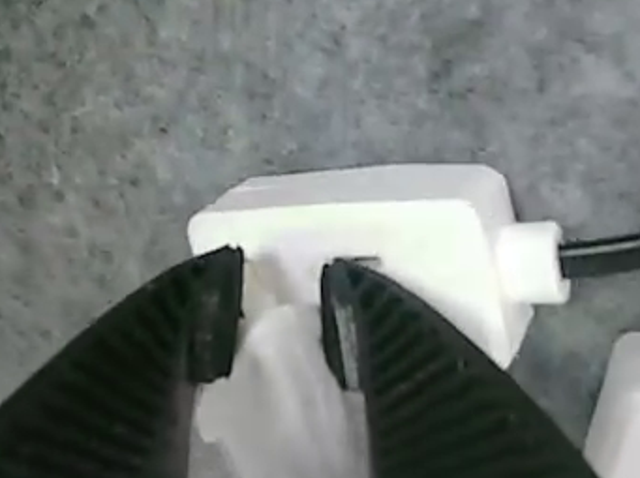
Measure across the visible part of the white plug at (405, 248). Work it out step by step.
Actual size ≈ 5.4 cm
Edges: (206, 209), (563, 279)
Apparent size = √((563 - 206)² + (279 - 209)²) = 364 px
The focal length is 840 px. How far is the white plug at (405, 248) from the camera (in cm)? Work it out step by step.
Distance from the camera = focal length × actual size / apparent size = 840 × 5.4 / 364 = 12.5 cm
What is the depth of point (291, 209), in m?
0.12
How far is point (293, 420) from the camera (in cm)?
10.9
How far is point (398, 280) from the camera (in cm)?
12.3
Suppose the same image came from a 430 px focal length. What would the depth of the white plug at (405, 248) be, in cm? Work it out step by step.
Distance from the camera = focal length × actual size / apparent size = 430 × 5.4 / 364 = 6.4 cm
